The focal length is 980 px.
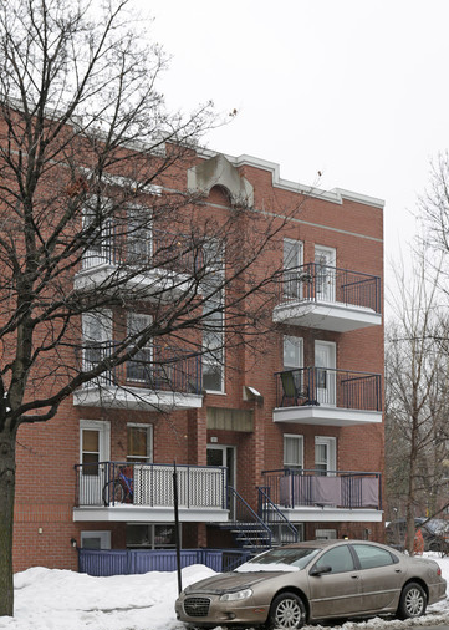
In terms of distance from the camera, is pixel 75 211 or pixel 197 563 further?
pixel 197 563

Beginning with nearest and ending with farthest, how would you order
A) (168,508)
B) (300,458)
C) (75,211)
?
1. (75,211)
2. (168,508)
3. (300,458)

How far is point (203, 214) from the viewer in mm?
24537

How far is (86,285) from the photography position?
15.1 m

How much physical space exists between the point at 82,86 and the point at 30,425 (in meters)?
9.57

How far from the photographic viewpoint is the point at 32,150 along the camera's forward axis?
14.1 meters

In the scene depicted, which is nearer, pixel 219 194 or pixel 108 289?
pixel 108 289

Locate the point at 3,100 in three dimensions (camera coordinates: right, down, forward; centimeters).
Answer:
(-334, -323, 1489)

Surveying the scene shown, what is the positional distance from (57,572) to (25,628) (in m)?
7.94

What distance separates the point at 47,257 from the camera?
13.5m

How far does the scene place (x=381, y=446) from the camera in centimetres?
2929

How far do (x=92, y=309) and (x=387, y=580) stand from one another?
629cm

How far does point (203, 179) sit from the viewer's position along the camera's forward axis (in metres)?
25.6

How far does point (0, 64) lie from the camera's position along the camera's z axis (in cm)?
1459

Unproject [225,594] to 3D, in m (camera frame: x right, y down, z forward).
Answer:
(0.02, 3.90, 13.54)

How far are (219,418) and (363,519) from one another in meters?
4.85

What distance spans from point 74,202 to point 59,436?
10.2 metres

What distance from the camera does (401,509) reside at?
52342 mm

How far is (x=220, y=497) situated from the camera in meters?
23.8

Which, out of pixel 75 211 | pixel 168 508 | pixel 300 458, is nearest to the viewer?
pixel 75 211

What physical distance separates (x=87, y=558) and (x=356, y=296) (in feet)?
36.5

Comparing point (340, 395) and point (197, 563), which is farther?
point (340, 395)

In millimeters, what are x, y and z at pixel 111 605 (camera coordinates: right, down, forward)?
(-1939, 4978, 16554)
